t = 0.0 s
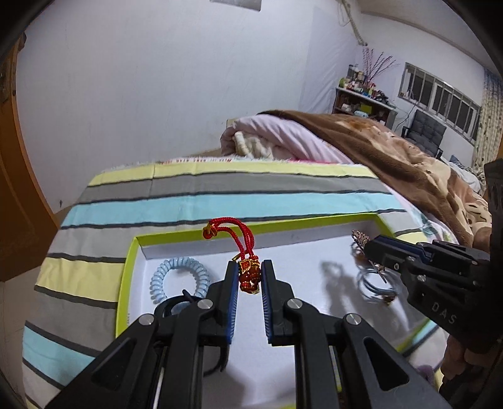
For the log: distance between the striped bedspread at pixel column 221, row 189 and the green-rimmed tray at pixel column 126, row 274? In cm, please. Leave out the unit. 17.2
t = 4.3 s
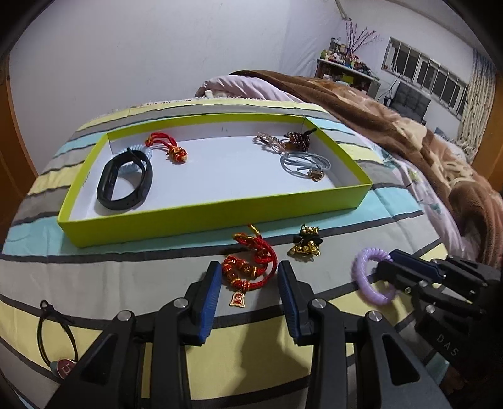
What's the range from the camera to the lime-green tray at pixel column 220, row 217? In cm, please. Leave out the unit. 13.2
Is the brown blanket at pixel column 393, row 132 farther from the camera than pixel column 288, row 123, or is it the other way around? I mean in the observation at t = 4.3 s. brown blanket at pixel column 393, row 132
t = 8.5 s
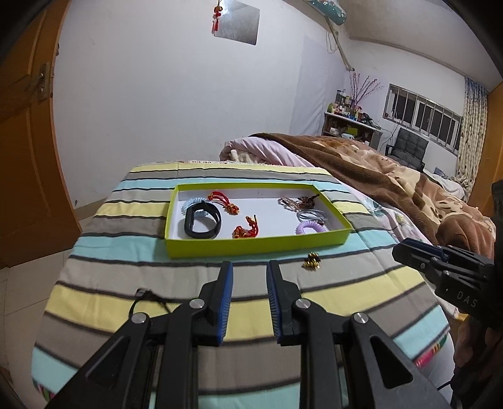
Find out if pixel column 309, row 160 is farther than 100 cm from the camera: no
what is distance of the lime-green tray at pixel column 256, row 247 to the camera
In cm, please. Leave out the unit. 25.0
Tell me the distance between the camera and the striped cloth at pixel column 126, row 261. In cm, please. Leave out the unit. 21.5
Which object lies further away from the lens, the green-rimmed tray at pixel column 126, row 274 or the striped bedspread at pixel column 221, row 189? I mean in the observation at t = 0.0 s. striped bedspread
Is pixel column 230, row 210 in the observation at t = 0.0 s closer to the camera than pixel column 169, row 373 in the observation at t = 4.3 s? no
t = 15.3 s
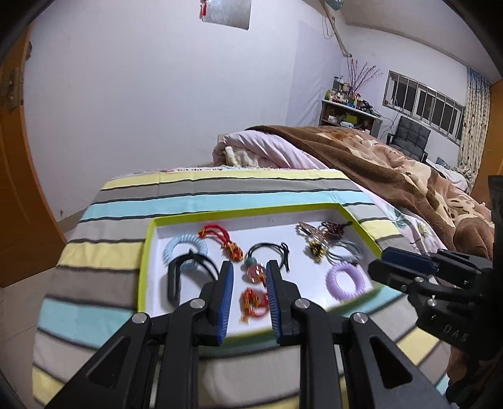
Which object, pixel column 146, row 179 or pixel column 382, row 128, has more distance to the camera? pixel column 382, row 128
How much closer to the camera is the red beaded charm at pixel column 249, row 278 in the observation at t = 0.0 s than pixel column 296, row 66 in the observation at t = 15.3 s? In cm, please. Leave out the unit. 128.5
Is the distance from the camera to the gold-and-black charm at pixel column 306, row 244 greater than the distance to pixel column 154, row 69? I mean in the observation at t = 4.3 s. no
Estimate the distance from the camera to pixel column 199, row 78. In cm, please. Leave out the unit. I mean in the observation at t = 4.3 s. 106.5
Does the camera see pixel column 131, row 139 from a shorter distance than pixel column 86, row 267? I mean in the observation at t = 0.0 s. no
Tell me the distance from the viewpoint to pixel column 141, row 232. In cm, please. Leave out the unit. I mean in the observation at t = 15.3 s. 24.4
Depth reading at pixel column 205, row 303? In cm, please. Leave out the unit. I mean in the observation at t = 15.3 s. 7.8
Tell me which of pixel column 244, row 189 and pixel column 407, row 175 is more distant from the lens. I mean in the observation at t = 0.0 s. pixel column 407, row 175
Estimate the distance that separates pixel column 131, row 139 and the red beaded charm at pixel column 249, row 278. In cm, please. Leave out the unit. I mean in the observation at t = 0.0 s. 115.2
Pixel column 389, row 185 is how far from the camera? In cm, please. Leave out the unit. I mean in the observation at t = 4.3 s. 21.7
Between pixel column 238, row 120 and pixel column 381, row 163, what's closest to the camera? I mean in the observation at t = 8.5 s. pixel column 381, row 163
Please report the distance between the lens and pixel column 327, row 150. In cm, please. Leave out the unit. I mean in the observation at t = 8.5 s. 80.9
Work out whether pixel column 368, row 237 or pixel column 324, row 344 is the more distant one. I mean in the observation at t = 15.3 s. pixel column 368, row 237
